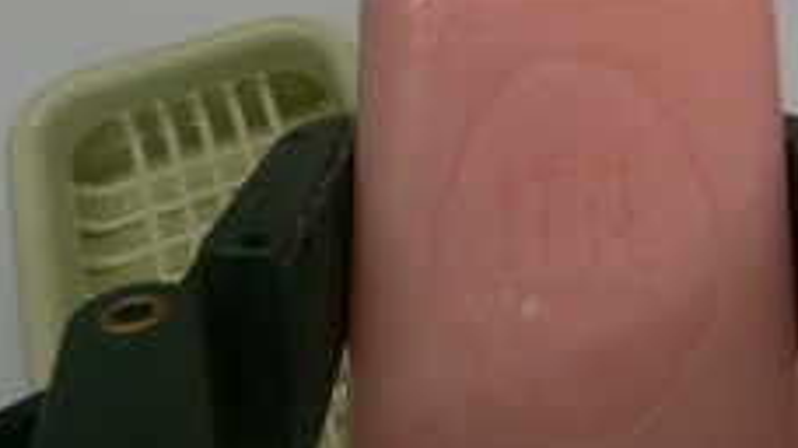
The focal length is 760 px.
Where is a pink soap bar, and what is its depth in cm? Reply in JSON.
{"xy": [579, 414], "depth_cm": 7.7}
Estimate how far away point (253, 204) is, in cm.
7.6
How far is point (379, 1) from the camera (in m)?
0.09
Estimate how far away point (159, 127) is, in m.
0.19
